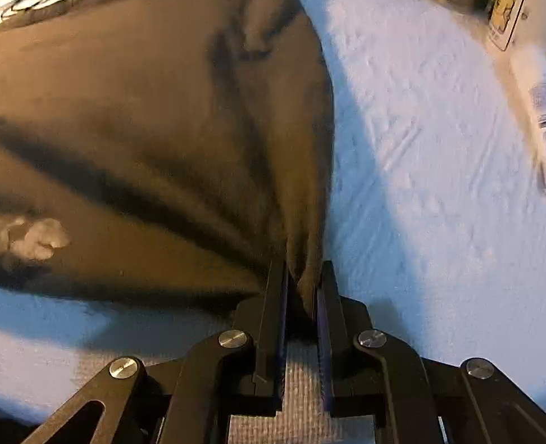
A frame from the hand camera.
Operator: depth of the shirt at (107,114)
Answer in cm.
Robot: 18.2
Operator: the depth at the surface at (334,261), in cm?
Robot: 13.8
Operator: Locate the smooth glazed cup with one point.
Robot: Not in frame.
